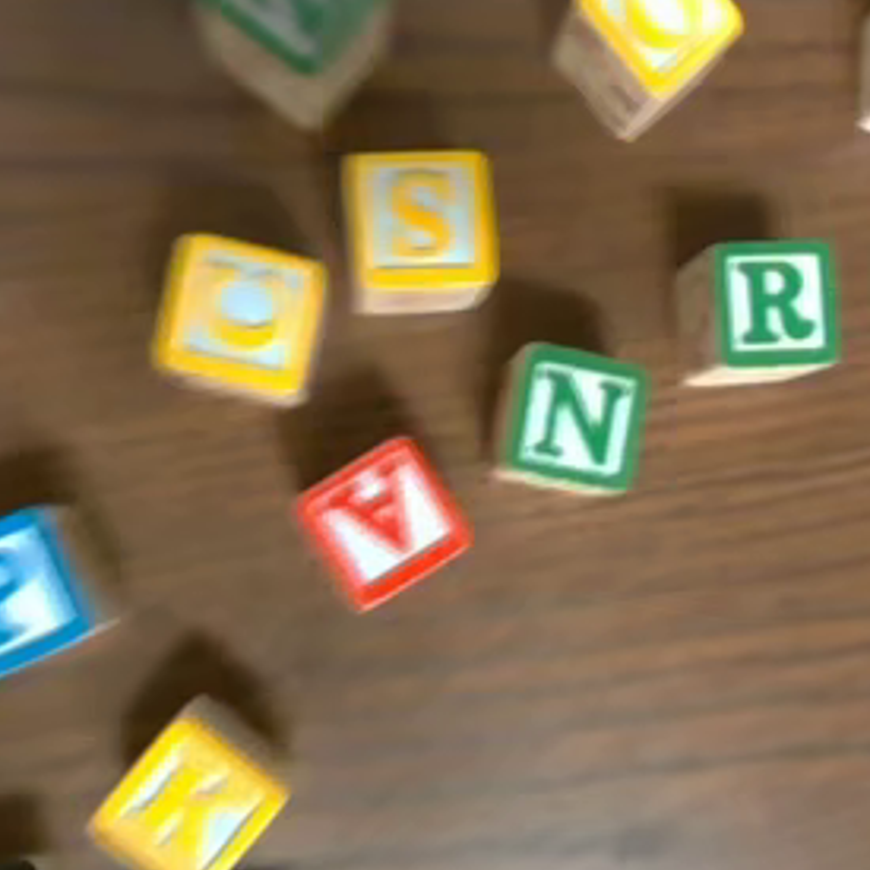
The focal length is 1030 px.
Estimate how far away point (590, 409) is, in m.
0.23
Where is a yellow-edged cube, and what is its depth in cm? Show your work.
Position in the image: (416, 194)
Endpoints: (352, 232), (495, 232)
Apparent span = 495 − 352 = 143 px
True span ≈ 3.1 cm
Distance from the camera = focal length × true span / apparent span = 1030 × 3.1 / 143 = 22.3 cm
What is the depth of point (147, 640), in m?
0.25
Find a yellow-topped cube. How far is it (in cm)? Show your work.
Position in the image: (248, 295)
Endpoints: (165, 300), (318, 338)
Apparent span = √((318 − 165)² + (338 − 300)²) = 158 px
True span ≈ 3.3 cm
Distance from the camera = focal length × true span / apparent span = 1030 × 3.3 / 158 = 21.5 cm
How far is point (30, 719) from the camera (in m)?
0.24
